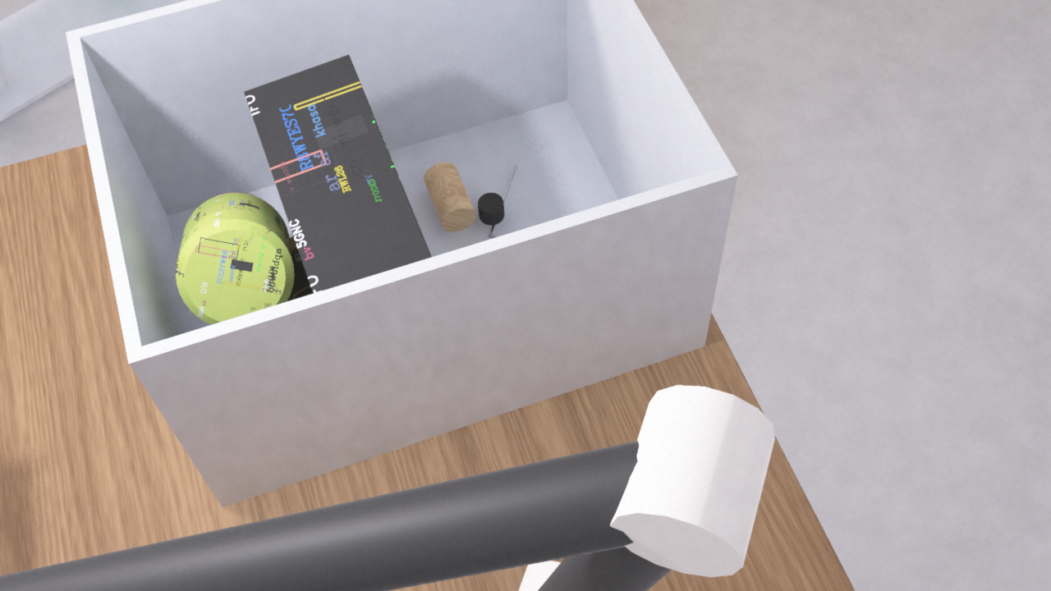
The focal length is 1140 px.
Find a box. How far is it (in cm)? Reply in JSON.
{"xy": [335, 176], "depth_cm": 79.6}
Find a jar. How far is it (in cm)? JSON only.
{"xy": [234, 258], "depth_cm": 76.5}
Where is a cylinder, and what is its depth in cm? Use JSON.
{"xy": [449, 197], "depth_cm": 98.2}
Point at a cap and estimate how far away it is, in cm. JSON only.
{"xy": [491, 208], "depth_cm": 98.6}
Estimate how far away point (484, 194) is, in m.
0.995
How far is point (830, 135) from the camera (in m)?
1.938
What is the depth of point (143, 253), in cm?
81.4
